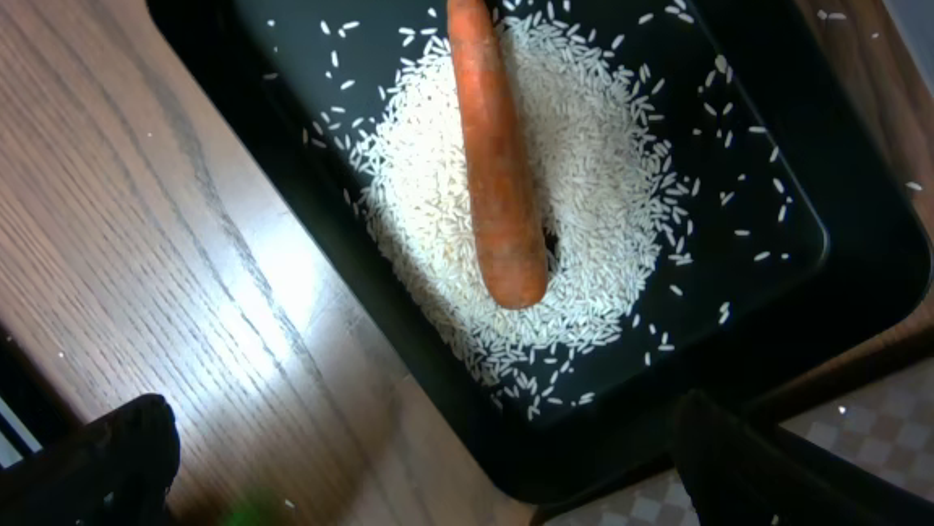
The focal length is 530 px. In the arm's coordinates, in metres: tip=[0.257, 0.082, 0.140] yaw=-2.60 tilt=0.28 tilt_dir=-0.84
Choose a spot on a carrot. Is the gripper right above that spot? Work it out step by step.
Carrot: at (506, 224)
Going straight down, the gripper lands at: (434, 250)
Gap right in the picture: about 0.029 m
Gap up in the picture: about 0.017 m
Picture right, in the arm's axes = (cos(yaw), sin(yaw)) = (cos(-2.60), sin(-2.60)) = (-0.857, -0.516)
Picture up, in the arm's axes = (-sin(yaw), cos(yaw)) = (0.516, -0.857)
Move = gap right * picture right + gap up * picture up = 0.029 * (-0.857, -0.516) + 0.017 * (0.516, -0.857) = (-0.016, -0.030) m
Goal = tip + move = (0.257, 0.082) + (-0.016, -0.030) = (0.241, 0.052) m
Length of the move = sqrt((-0.016)^2 + (-0.030)^2) = 0.034 m
Lined up (within 0.02 m)? 0.034 >= 0.02, so no
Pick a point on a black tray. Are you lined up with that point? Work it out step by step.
Black tray: at (853, 242)
Going straight down, the gripper lands at: (434, 250)
Gap right in the picture: about 0.174 m
Gap up in the picture: about 0.010 m
Picture right, in the arm's axes = (cos(yaw), sin(yaw)) = (cos(-2.60), sin(-2.60)) = (-0.857, -0.516)
Picture up, in the arm's axes = (-sin(yaw), cos(yaw)) = (0.516, -0.857)
Move = gap right * picture right + gap up * picture up = 0.174 * (-0.857, -0.516) + 0.010 * (0.516, -0.857) = (-0.144, -0.098) m
Goal = tip + move = (0.257, 0.082) + (-0.144, -0.098) = (0.113, -0.016) m
Length of the move = sqrt((-0.144)^2 + (-0.098)^2) = 0.174 m
Lined up (within 0.02 m)? 0.174 >= 0.02, so no
